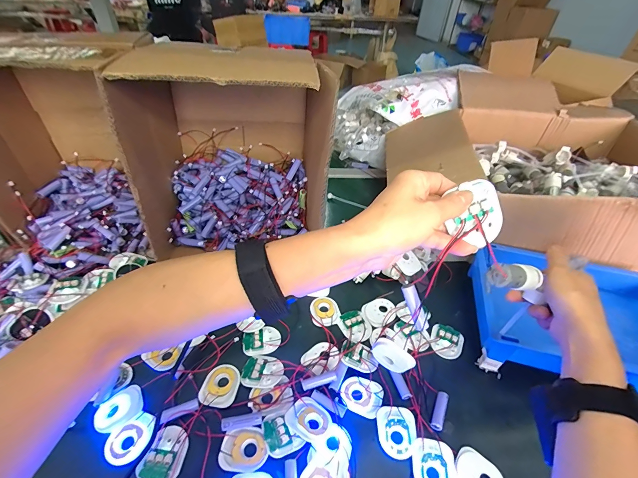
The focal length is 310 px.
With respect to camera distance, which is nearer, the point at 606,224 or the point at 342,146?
the point at 606,224

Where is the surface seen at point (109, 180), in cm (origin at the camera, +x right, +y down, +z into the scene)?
(-49.5, -13.9, 73.4)

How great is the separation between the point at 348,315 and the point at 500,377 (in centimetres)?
24.7

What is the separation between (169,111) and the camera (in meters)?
0.620

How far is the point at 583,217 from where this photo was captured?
0.538m

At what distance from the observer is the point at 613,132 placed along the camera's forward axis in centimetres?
80.0

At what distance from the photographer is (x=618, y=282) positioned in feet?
1.850

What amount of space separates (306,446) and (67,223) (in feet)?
1.963

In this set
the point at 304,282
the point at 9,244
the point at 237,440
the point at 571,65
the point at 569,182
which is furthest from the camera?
the point at 571,65

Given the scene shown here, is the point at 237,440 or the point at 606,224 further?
the point at 606,224

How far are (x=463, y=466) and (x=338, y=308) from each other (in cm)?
26.7

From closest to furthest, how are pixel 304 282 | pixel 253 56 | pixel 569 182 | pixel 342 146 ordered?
1. pixel 304 282
2. pixel 253 56
3. pixel 569 182
4. pixel 342 146

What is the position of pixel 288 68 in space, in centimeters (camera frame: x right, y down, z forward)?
(-4.9, -27.5, 50.0)

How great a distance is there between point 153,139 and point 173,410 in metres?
0.443

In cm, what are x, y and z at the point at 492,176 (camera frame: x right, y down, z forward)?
(40.1, -14.5, 71.5)

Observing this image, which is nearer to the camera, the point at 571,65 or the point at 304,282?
the point at 304,282

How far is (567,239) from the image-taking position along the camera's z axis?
0.562 m

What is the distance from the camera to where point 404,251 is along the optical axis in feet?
0.775

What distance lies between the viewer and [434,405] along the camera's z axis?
431 millimetres

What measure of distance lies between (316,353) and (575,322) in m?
0.324

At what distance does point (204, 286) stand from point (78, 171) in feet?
2.492

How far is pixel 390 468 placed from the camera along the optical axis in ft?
1.232

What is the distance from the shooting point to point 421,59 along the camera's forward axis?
2317mm
